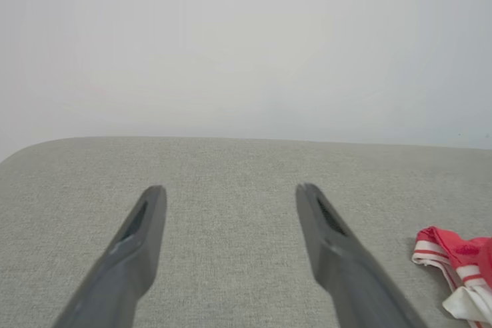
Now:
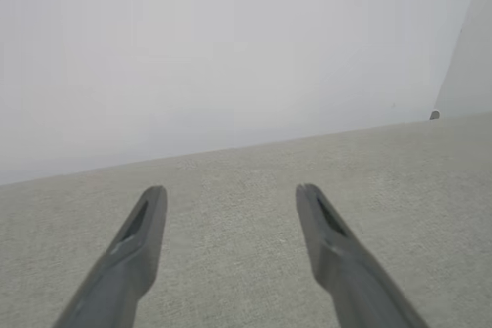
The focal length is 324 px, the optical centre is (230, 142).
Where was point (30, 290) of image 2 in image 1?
[187, 197]
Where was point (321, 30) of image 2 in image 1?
[421, 52]
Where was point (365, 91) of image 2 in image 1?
[453, 114]
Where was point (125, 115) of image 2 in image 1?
[238, 100]
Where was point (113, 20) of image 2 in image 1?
[248, 21]
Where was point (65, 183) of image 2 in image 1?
[199, 138]
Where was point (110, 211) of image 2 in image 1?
[237, 161]
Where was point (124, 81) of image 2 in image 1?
[245, 71]
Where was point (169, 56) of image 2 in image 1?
[285, 56]
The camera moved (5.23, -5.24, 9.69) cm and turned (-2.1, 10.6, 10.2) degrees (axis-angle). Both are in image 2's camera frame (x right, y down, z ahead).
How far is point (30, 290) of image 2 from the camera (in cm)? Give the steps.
In image 1: (187, 197)
Lens distortion: too large to triangulate
Depth by eye ≈ 24.0 cm
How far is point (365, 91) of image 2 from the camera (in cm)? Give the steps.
In image 1: (453, 114)
Lens distortion: small
Corrected for the turn = (453, 114) rotated by (2.1, -10.6, -10.2) degrees = (367, 75)
Disparity in y = 75 − 91 = -16 px
Pixels from centre = 75 − 142 = -67 px
Depth = (focal length × move down − pixels from centre × move ahead) / disparity = (324 × (-5.24) − (-67) × 9.69) / (-16) = (-1697.76 − (-649.23)) / (-16) = -1048.53 / (-16) = 65.5 cm
